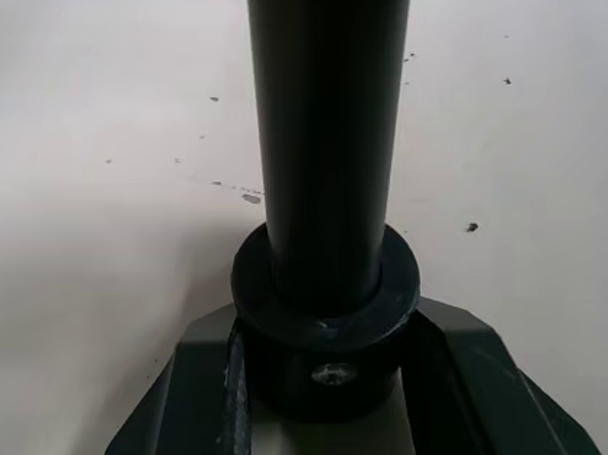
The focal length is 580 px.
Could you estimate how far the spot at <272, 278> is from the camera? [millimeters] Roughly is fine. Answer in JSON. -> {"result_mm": 83}
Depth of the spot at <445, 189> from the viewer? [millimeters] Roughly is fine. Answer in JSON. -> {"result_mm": 130}
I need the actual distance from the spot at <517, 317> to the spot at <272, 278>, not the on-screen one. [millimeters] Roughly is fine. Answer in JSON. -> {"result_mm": 50}
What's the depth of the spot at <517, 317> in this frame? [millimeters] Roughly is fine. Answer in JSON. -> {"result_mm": 106}
